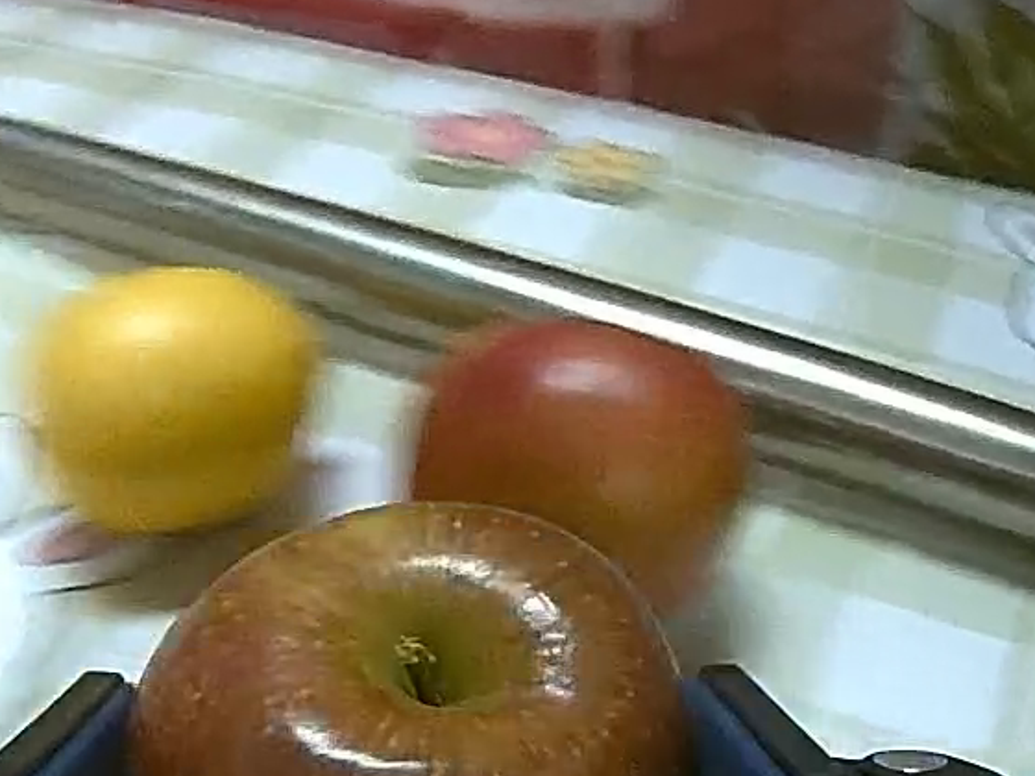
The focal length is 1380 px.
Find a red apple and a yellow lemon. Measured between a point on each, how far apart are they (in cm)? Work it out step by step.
Red apple: at (592, 427), depth ≈ 24.1 cm
Yellow lemon: at (172, 377), depth ≈ 26.7 cm
Gap across the image ≈ 7.9 cm
Depth gap = 26.7 − 24.1 = 2.6 cm
Straight-line distance = √(gap across the image² + depth gap²) = √(7.9² + 2.6²) = 8.3 cm
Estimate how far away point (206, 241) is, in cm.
35.7
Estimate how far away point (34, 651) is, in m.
0.269
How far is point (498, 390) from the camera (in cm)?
25.0
